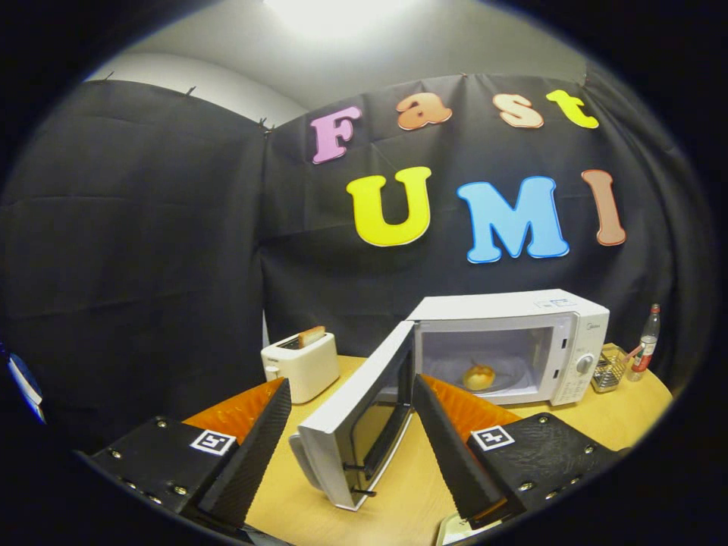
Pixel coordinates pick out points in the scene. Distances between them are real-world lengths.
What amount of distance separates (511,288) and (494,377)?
0.360 metres

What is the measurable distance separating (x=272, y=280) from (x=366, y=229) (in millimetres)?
473

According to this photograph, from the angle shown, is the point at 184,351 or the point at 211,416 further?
the point at 184,351

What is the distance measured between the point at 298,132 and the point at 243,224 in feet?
1.942

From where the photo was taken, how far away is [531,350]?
46.3cm

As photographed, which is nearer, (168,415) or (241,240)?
(168,415)

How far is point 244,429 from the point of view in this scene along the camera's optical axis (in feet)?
0.252

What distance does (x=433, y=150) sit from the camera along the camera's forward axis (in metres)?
0.785

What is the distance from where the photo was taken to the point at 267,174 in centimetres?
103.2

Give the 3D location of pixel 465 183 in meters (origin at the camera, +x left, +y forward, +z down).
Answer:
(-0.347, 0.744, -0.351)

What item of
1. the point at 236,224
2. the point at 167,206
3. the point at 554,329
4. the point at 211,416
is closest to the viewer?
the point at 211,416

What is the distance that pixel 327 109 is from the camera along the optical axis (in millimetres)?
956

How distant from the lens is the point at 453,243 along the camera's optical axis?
2.560ft

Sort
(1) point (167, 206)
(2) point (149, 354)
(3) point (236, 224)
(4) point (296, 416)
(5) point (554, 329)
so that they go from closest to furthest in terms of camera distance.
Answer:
(5) point (554, 329), (4) point (296, 416), (2) point (149, 354), (1) point (167, 206), (3) point (236, 224)

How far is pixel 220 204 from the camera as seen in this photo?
2.746 ft

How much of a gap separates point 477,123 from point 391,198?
493 mm

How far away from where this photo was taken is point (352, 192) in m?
0.910

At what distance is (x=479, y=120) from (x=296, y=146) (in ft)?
2.672

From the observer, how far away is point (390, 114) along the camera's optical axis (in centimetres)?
84.7

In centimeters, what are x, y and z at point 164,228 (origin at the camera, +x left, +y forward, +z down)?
(67.5, 63.6, -18.5)

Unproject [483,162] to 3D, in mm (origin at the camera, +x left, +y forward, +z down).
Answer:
(-414, 707, -438)

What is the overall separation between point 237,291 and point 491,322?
2.946 feet

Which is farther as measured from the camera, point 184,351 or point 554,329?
point 184,351
